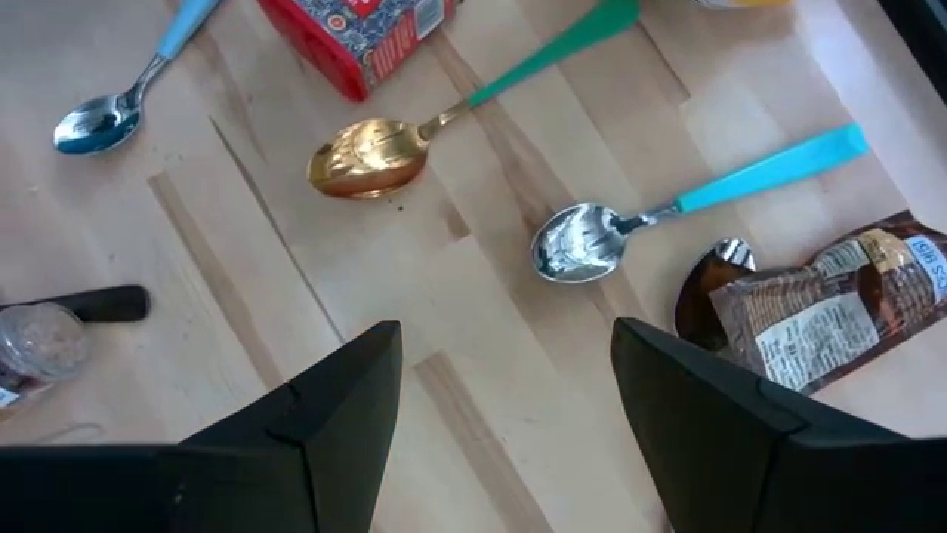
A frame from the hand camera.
<question>If the camera photo were rotated 180 degrees, which side of the turquoise handle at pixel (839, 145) would the metal spoon at pixel (580, 242) appear on: right or left?</question>
<answer>Right</answer>
<question>To approach the small brown packet at pixel (814, 317) from its side facing away from the gripper, should you come in from the left or right, in the camera's view?</question>
<answer>Right</answer>
<question>If this photo were rotated a quarter turn anticlockwise, which part would the turquoise handle end up in, bottom or top?</question>
<answer>Top</answer>
<question>Gripper yanks the gold spoon at pixel (363, 165) sideways, camera view: which way does it go, right or left?</question>
<answer>Right</answer>
<question>Would pushing the metal spoon at pixel (580, 242) away from the small brown packet at pixel (814, 317) send it rightward in this image?</question>
<answer>No</answer>
